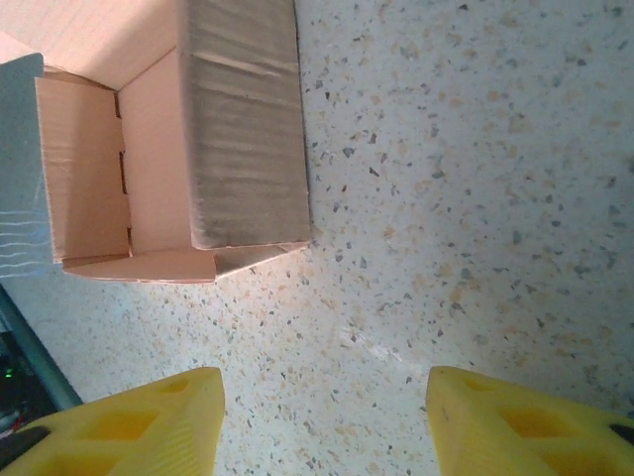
<question>Guess how far the point at (386, 81) is from the lens. (in centimetres)</question>
<answer>11.5</answer>
<question>The point at (187, 103) is how far from the point at (230, 221)? (in centimetres)</question>
<answer>3.4</answer>
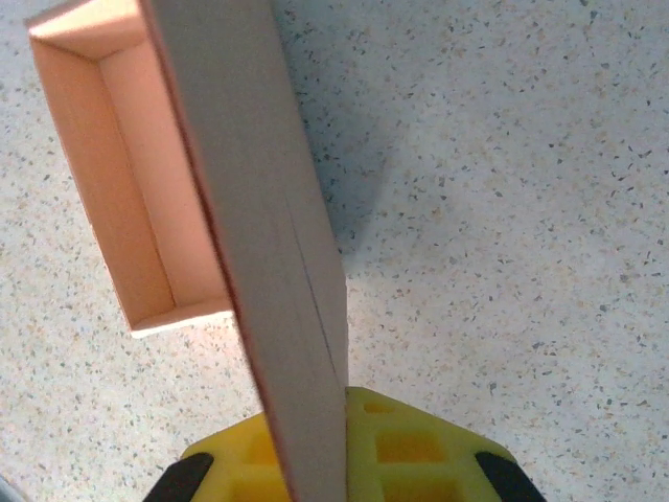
<question>Guess how far the point at (50, 169) is from the lens. (in centimetres)</question>
<answer>23.2</answer>
<question>The point at (354, 116) is how far from the point at (50, 169)? (in centimetres)</question>
<answer>17.6</answer>
